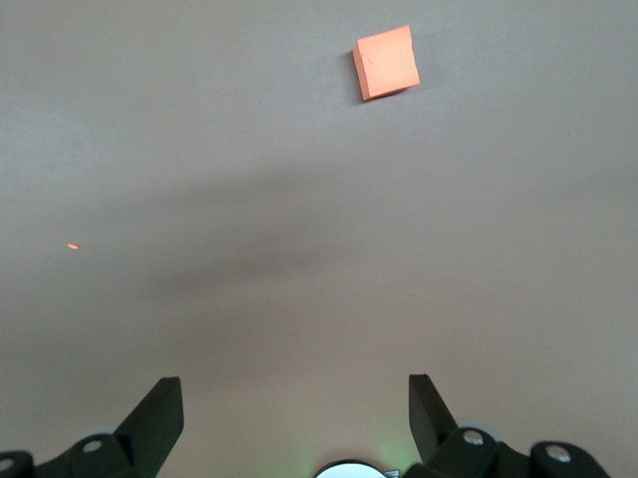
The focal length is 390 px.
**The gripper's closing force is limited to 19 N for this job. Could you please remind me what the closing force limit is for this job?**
The closing force limit is 19 N.

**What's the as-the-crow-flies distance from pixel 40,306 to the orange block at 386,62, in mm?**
Approx. 594 millimeters.

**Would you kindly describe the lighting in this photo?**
Dim and uneven, with soft shadows.

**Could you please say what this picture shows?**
It shows a small orange block and a tiny orange fragment on a plain grey surface, with two black gripper fingers and part of a round, pale object at the bottom edge.

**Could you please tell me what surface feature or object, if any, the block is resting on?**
The block is resting on a plain grey surface.

